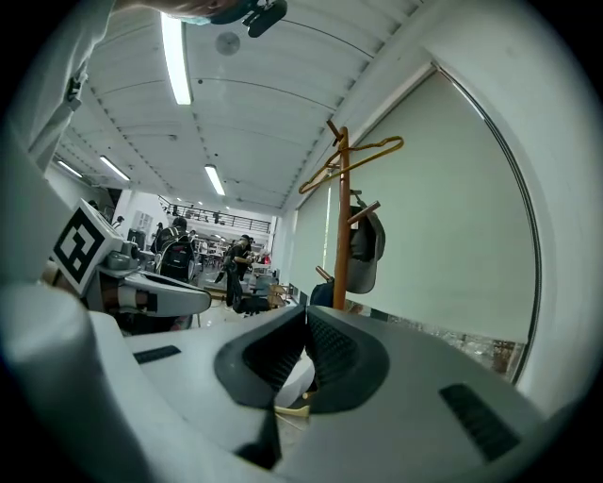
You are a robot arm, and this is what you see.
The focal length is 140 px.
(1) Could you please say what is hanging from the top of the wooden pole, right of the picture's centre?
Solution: It is a yellowish-brown clothes hanger.
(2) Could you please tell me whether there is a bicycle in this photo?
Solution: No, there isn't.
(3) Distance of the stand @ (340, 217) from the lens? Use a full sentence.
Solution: The depth of the stand @ (340, 217) is 0.40 m.
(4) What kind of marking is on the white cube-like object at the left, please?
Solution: A black-and-white square marker pattern.
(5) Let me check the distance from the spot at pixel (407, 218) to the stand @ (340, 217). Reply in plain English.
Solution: Straight-line distance, the spot at pixel (407, 218) to the stand @ (340, 217): 0.65 m.
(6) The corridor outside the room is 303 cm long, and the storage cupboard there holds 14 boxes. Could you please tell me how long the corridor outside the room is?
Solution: The corridor outside the room is 303 cm long.
